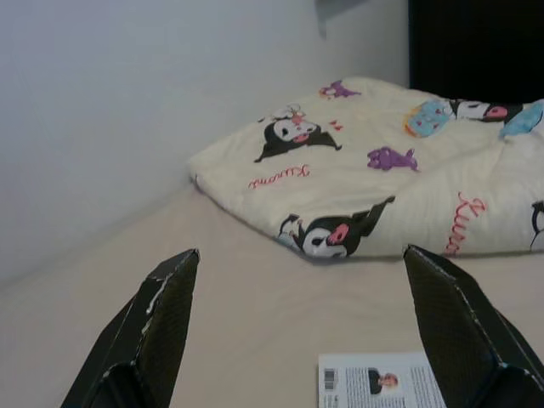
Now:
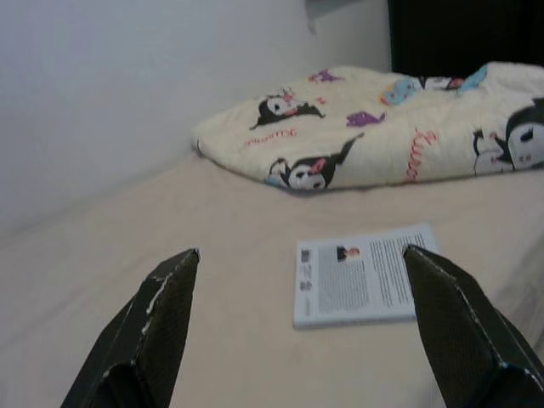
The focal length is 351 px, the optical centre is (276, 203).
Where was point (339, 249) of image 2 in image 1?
[372, 373]
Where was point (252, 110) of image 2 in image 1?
[256, 136]
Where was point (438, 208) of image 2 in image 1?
hidden
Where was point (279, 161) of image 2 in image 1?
[291, 218]
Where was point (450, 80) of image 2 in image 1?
[487, 107]
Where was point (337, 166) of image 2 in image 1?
[363, 238]
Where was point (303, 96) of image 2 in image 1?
[314, 117]
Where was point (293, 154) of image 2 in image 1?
[308, 209]
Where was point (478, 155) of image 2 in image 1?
[537, 232]
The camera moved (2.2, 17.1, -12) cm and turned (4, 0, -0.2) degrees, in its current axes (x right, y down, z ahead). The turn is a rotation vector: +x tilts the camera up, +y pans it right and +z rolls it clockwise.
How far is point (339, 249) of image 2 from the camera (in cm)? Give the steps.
Same point in image 1: (372, 373)
Lens distortion: small
Corrected for the turn = (372, 373) rotated by (-4, 0, 0.2) degrees = (375, 405)
Shift in y = 405 - 249 = 156 px
Pixels from centre = 405 - 203 = 202 px
Depth = (focal length * move down - pixels from centre * move ahead) / shift = (351 * 17.1 - 202 * (-12)) / 156 = (6002.1 - (-2424)) / 156 = 8426.1 / 156 = 54.0 cm
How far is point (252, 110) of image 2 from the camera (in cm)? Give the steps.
Same point in image 1: (256, 136)
Lens distortion: small
Corrected for the turn = (256, 136) rotated by (-4, 0, 0.2) degrees = (256, 161)
Shift in y = 161 - 110 = 51 px
Pixels from centre = 161 - 203 = -42 px
Depth = (focal length * move down - pixels from centre * move ahead) / shift = (351 * 17.1 - (-42) * (-12)) / 51 = (6002.1 - 504) / 51 = 5498.1 / 51 = 107.8 cm
